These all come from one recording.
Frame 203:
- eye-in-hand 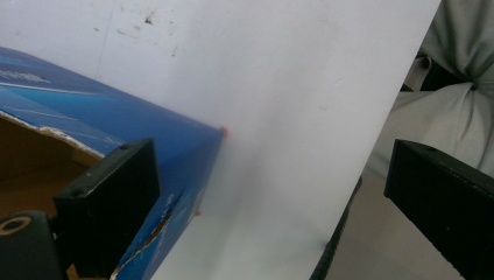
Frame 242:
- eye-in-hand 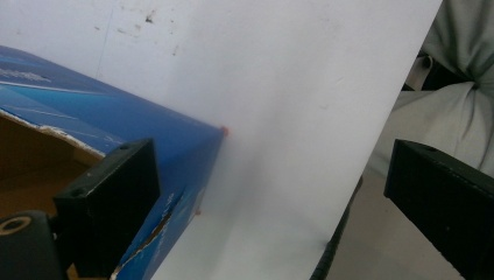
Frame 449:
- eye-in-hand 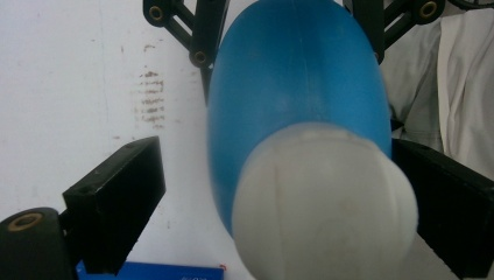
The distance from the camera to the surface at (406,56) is 41 centimetres.
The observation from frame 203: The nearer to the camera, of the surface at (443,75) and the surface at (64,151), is the surface at (64,151).
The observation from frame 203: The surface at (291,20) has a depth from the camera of 24 centimetres.
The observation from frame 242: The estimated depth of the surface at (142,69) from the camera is 26 centimetres.
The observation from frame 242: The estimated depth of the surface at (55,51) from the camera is 27 centimetres.
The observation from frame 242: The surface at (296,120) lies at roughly 25 centimetres from the camera.
